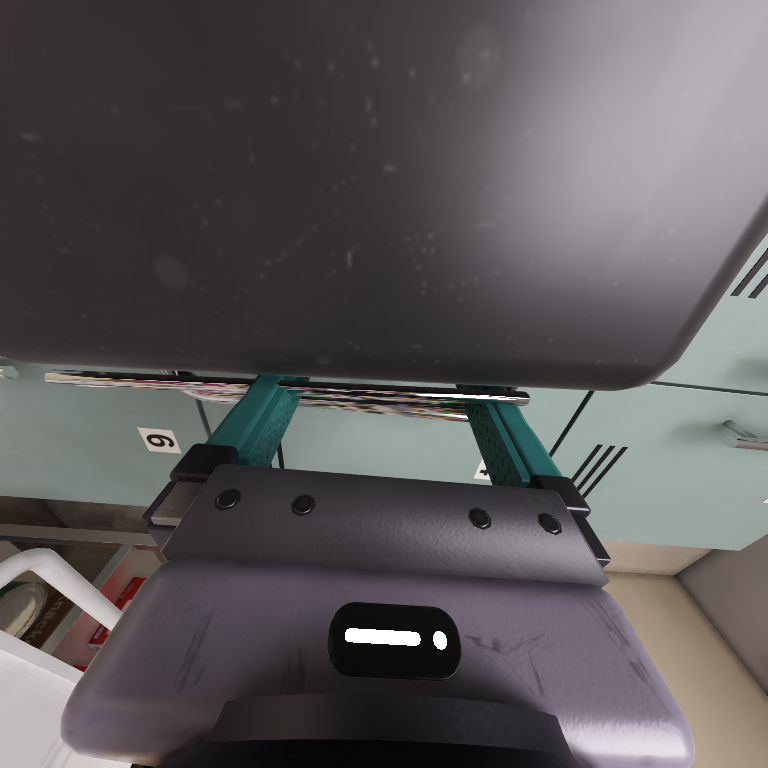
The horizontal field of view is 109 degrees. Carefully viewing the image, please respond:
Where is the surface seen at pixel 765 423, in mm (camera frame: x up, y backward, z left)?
(-45, -306, -431)

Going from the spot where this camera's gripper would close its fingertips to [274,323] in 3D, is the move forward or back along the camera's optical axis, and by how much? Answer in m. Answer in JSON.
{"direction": "back", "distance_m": 0.084}

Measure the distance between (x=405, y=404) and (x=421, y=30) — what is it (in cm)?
12.2

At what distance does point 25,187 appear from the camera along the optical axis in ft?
0.214

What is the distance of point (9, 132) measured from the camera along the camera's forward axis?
60mm

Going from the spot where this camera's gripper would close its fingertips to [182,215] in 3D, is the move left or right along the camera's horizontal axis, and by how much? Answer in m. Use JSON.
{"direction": "left", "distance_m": 0.053}

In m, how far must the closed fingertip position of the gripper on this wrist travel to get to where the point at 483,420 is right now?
0.079

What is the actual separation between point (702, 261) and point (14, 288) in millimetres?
193

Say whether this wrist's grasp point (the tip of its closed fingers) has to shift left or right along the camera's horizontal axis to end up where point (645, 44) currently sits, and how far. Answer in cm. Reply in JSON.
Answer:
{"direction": "right", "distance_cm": 5.0}

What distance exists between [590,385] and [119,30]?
0.152m

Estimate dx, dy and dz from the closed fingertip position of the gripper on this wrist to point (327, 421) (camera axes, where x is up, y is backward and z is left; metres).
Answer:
(-0.066, -0.146, 0.067)

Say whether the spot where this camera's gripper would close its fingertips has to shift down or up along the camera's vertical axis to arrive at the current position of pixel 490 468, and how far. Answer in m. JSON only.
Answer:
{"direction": "down", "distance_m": 0.054}

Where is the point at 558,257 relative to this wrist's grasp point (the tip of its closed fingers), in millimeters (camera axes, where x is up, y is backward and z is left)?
(11, 93, -45)

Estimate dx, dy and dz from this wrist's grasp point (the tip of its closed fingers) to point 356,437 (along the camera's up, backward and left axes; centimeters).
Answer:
(-8.8, -15.9, 3.5)

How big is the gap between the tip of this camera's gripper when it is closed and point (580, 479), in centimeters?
36.0

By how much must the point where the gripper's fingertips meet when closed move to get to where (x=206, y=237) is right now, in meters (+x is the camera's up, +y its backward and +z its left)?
(0.015, 0.096, 0.048)

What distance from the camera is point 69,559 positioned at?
103.1 cm

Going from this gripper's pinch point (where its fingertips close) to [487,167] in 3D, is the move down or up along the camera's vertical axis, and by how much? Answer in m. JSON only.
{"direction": "up", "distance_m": 0.028}

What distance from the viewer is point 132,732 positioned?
3.1cm

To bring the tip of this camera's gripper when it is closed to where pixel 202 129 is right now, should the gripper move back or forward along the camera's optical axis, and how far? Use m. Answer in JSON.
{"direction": "back", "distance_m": 0.107}
